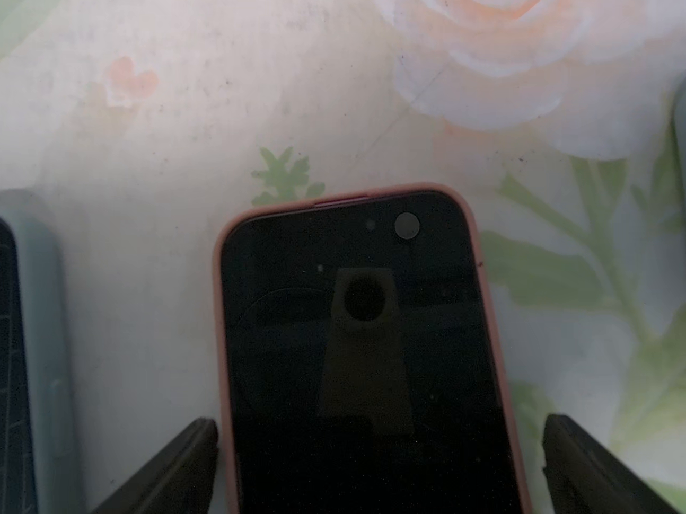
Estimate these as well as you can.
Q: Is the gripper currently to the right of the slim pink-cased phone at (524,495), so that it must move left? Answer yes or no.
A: No
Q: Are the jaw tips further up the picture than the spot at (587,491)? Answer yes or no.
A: Yes
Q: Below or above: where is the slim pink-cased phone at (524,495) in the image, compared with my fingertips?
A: Below
